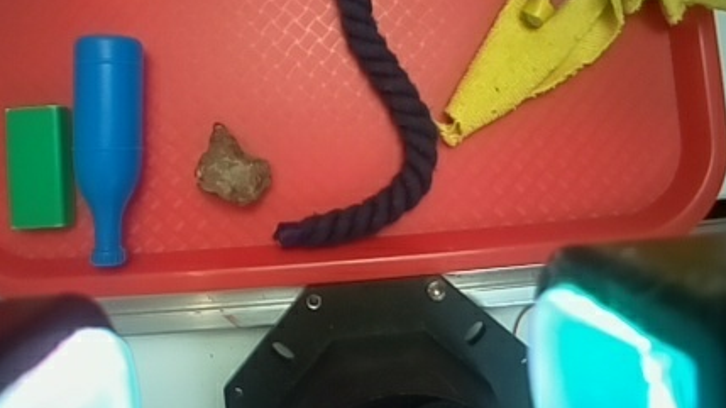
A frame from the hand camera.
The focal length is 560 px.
The red tray @ (x=569, y=178), compared to the green block @ (x=38, y=165), appears on the right side in the image.
The blue bottle, compared to the brown rock, appears on the left side in the image.
